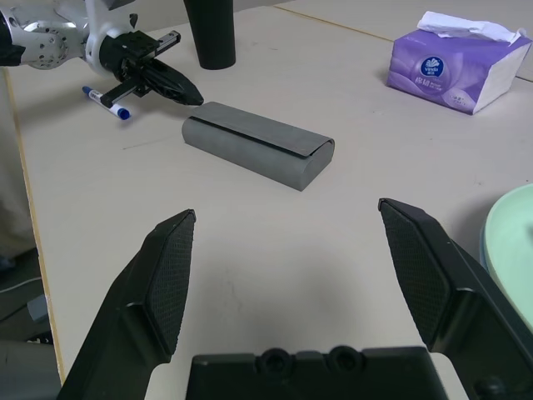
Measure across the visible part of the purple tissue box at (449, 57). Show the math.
Physical size ≈ 14.5 cm
Opposite edges: (396, 40), (513, 78)
Size in pixels = √((513 − 396)² + (78 − 40)²) = 123 px
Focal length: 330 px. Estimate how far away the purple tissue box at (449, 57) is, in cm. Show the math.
Distance = focal length × physical size / size in pixels = 330 × 14.5 / 123 = 38.9 cm
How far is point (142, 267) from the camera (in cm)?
9.1
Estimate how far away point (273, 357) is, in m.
0.06
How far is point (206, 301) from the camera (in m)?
0.22
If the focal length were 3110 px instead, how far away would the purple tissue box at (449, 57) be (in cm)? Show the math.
Distance = focal length × physical size / size in pixels = 3110 × 14.5 / 123 = 366.6 cm
